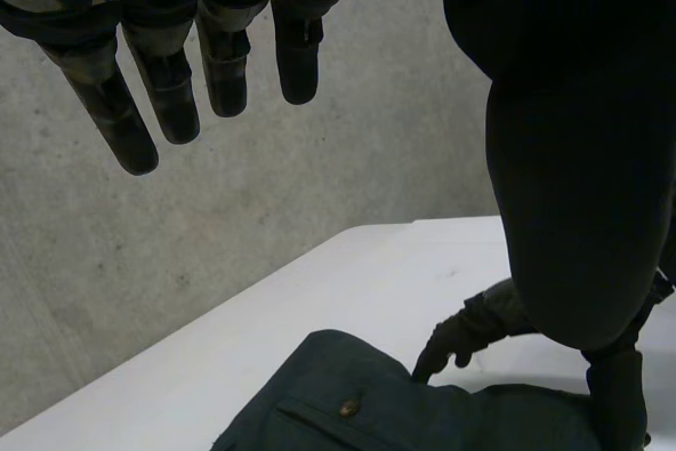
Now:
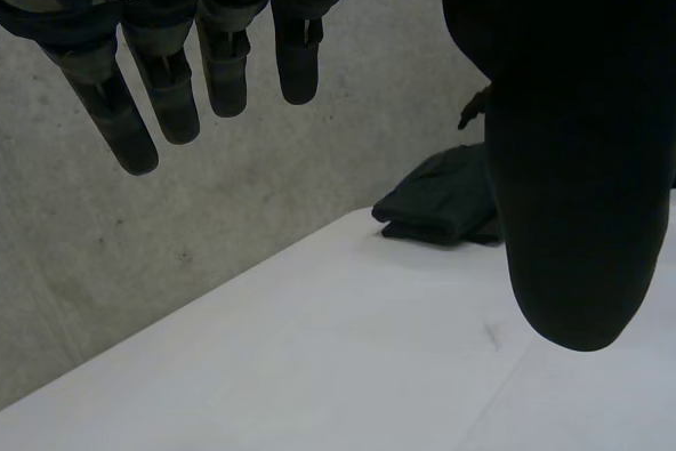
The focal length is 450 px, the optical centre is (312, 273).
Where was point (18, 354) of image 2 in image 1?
[21, 379]
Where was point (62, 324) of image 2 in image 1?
[63, 349]
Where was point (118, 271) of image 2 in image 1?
[117, 295]
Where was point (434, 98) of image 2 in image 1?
[424, 117]
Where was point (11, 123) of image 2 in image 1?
[14, 156]
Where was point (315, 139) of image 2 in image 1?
[308, 161]
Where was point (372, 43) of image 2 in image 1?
[362, 67]
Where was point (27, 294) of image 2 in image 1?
[30, 320]
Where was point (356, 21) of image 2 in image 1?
[346, 45]
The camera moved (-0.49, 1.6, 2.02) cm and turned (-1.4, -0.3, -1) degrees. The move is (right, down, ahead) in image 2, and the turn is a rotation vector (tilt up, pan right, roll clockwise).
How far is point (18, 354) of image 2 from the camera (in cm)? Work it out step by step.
Same point in image 1: (21, 379)
Lens distortion: small
With the camera's turn undone = (21, 379) rotated by (1.4, 0.3, 1) degrees = (24, 362)
Shift in y = 362 - 354 = 8 px, too small to triangulate
Depth by eye ≈ 59.7 cm
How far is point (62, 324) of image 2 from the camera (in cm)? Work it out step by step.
Same point in image 1: (63, 349)
Lens distortion: small
With the camera's turn undone = (63, 349) rotated by (1.4, 0.3, 1) degrees = (66, 333)
Shift in y = 333 - 324 = 9 px, too small to triangulate
Depth by eye ≈ 63.0 cm
